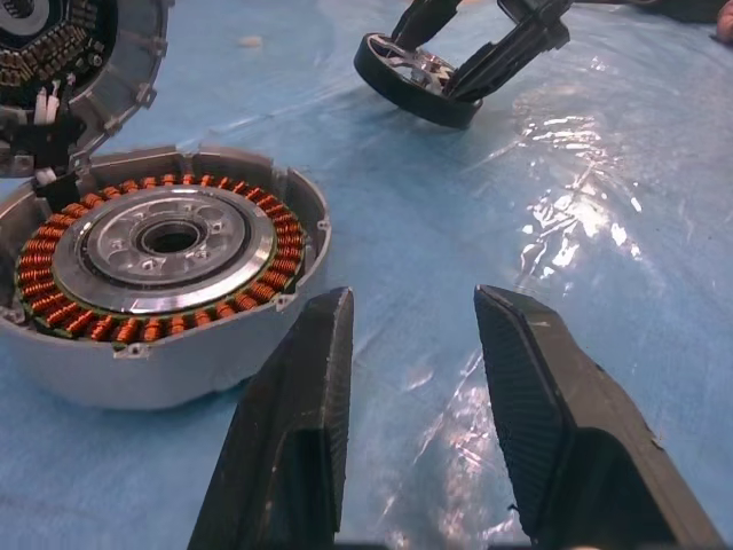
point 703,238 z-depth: 20.4 cm.
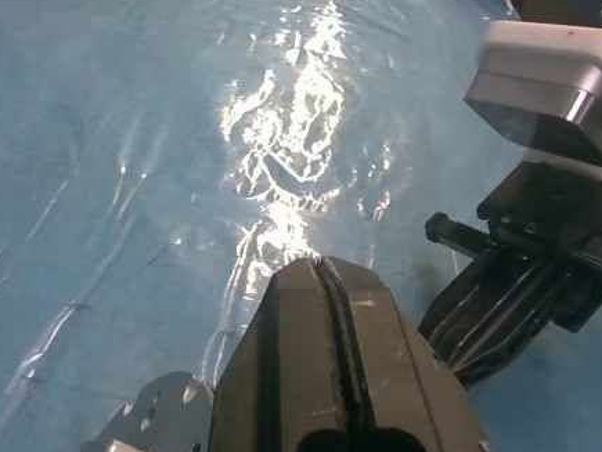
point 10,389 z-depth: 17.9 cm.
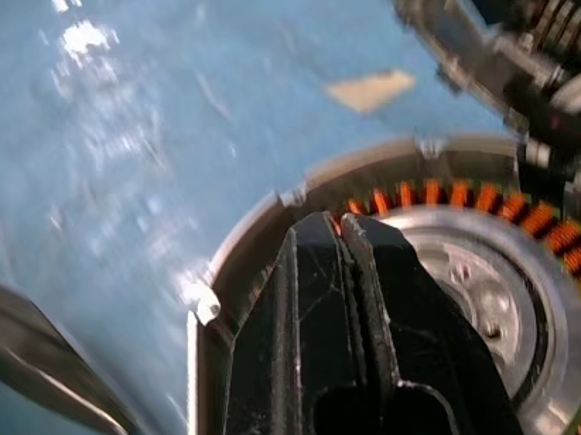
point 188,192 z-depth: 20.9 cm.
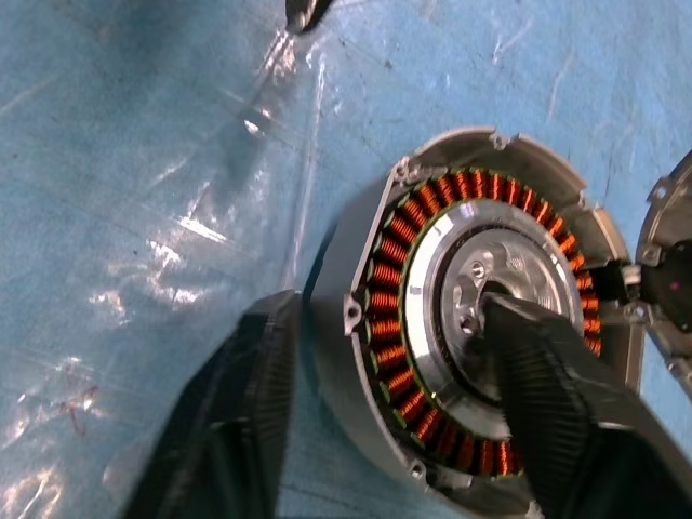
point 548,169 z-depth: 12.3 cm.
